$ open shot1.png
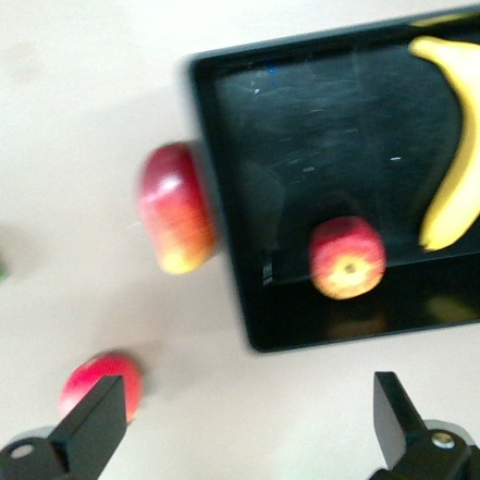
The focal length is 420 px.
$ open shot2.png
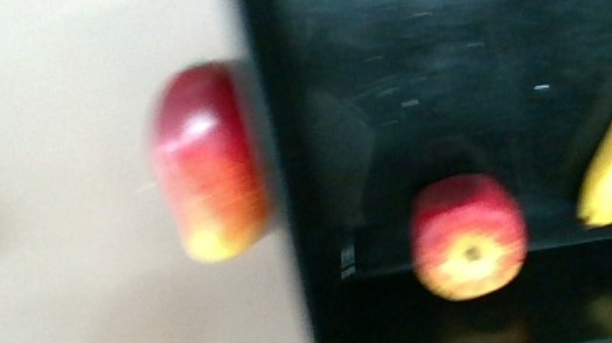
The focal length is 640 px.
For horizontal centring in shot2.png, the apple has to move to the left.
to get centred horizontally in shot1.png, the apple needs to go left.
